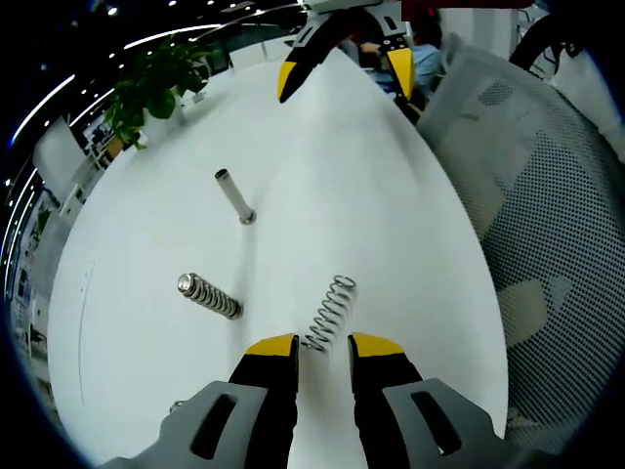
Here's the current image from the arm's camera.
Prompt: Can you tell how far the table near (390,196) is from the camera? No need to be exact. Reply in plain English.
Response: I'd estimate 18 cm.

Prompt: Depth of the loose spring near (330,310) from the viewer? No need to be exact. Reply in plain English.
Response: Maybe 14 cm.

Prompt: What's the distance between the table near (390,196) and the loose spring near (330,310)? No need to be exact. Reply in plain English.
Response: My estimate is 11 cm.

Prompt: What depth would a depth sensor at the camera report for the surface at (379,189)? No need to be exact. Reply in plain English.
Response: That's 19 cm.

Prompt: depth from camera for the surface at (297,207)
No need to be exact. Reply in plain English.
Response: Depth: 19 cm.

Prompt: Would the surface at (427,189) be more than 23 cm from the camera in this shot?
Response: No.

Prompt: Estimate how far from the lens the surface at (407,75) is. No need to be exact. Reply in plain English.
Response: Maybe 11 cm.

